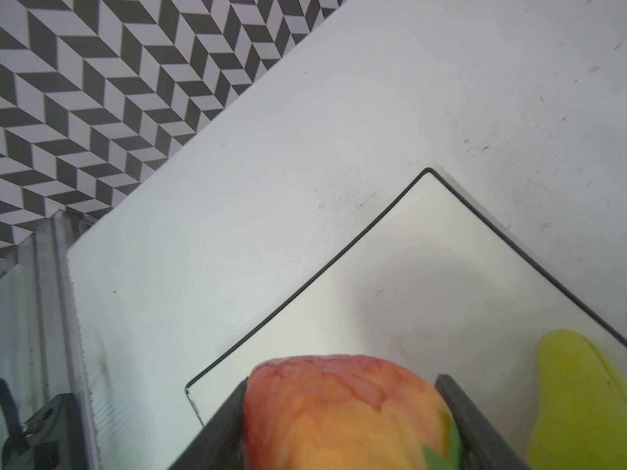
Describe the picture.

A gripper holds a red-orange, fruit-like object above a white, dark-edged board with a yellow-green object on it, on a pale surface beside a black, grey and white zigzag pattern.

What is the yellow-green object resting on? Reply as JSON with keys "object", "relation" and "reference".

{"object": "yellow-green object", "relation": "on", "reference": "white board with a dark edge"}

Give me the range from the camera to the spot at <562, 364>.

127mm

Which has the lower depth value, the spot at <443, 261> or the orange-red fruit at <341, 406>?

the orange-red fruit

Depth check: which is nearer the camera, the spot at <479, 341> or the spot at <165, 423>?

the spot at <479, 341>

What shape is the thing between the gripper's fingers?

It is rounded and lumpy.

